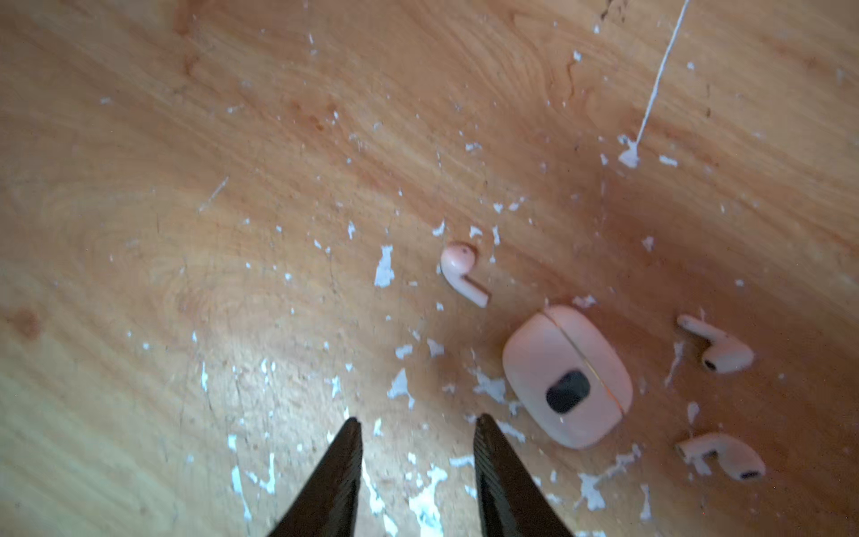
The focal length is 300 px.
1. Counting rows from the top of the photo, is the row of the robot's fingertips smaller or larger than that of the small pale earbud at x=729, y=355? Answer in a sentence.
The row number is larger for the robot's fingertips.
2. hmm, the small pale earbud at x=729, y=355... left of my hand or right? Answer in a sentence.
I'd say right.
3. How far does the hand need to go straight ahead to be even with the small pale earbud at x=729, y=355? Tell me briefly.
Around 47 millimetres to go.
